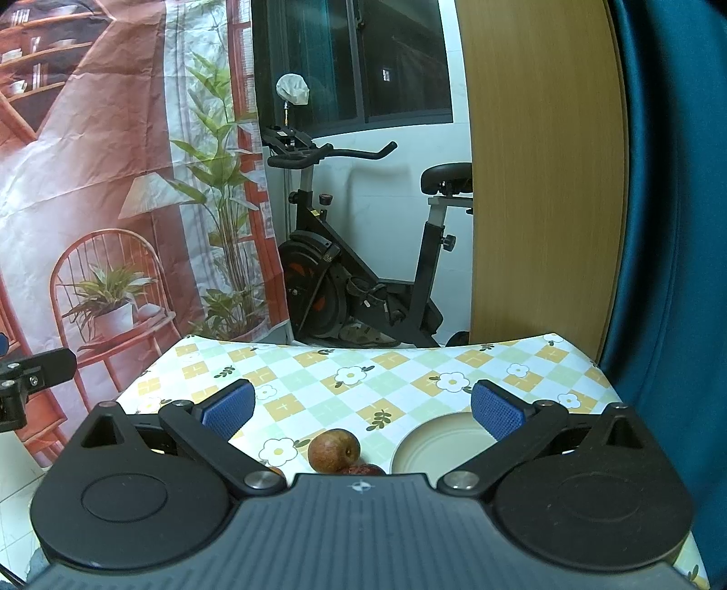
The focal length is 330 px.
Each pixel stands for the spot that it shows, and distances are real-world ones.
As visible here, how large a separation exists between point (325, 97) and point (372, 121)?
0.374m

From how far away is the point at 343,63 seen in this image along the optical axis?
4.714 ft

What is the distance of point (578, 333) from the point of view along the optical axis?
596 mm

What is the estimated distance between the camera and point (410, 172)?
130.8 centimetres

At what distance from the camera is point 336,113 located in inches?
61.30

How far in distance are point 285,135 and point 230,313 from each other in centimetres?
75.9

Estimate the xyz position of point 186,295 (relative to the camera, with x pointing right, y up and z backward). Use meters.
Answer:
(-0.599, 0.012, -1.061)

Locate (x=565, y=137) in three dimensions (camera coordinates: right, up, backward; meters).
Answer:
(0.364, 0.287, -0.473)

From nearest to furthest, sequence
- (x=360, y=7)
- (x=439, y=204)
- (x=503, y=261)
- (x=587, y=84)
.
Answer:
(x=587, y=84), (x=503, y=261), (x=439, y=204), (x=360, y=7)

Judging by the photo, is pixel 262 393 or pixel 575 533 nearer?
pixel 575 533

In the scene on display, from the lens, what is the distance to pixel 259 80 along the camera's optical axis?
4.937ft

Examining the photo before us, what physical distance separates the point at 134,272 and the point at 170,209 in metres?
0.236

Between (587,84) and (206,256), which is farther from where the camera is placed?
(206,256)

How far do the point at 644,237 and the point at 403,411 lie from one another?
52.7cm

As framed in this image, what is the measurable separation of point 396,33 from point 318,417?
155.6 cm

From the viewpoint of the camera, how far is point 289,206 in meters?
1.695

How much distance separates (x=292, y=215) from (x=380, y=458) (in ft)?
4.863

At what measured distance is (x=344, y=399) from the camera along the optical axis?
1.751 feet

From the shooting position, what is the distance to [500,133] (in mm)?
545

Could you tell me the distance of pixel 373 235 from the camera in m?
1.531

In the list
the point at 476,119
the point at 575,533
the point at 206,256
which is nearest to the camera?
the point at 575,533

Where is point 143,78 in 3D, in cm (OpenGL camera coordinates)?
(-68.5, 69.5, -73.6)

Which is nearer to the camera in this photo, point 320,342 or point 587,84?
point 587,84
